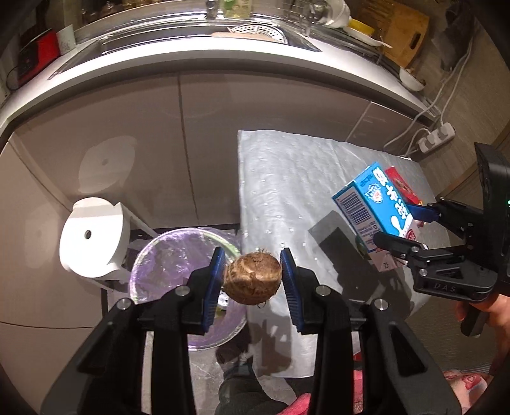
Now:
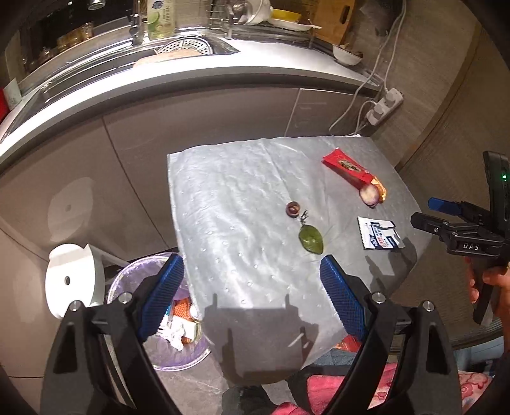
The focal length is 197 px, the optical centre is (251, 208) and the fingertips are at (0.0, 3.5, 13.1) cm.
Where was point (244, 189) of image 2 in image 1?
[314, 182]
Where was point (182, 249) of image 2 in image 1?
[244, 227]
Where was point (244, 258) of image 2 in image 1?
[307, 248]
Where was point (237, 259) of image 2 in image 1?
[301, 248]
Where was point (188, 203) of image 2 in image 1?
[258, 183]
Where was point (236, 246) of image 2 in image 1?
[301, 235]
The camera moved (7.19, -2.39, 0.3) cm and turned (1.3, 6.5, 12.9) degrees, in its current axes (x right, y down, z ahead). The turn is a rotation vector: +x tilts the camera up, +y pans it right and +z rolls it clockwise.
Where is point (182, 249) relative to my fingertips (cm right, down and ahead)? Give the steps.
In image 1: (244, 227)
Lens distortion: too large to triangulate
Estimated depth ~ 28.4 cm
Right of the camera ~ -10.7 cm
Down from the camera ~ 6.4 cm
From the fingertips = (right, down, depth) - fingertips = (-10.7, 6.4, 28.4) - (0.0, 3.5, 13.1) = (-10.7, 2.9, 15.3) cm
Between the fingers? no
